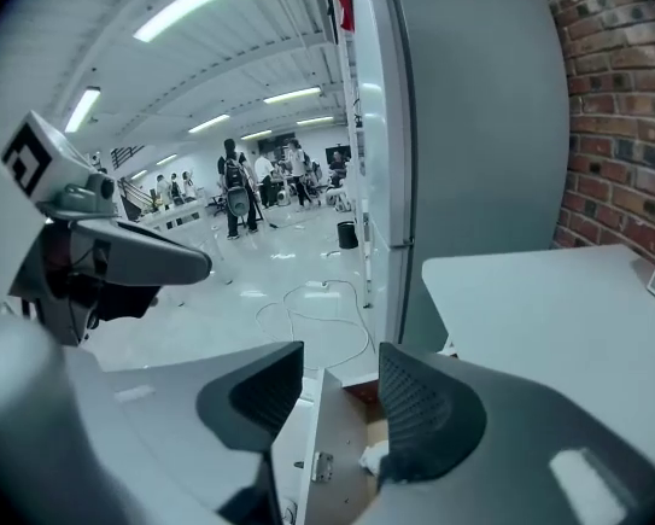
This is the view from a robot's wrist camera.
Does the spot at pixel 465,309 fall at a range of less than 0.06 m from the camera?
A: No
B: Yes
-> A
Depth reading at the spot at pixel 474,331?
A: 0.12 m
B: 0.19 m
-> A
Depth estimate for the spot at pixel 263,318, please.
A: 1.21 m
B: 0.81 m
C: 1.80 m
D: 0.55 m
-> A
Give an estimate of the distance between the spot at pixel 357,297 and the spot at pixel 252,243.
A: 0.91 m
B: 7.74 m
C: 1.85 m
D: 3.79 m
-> C
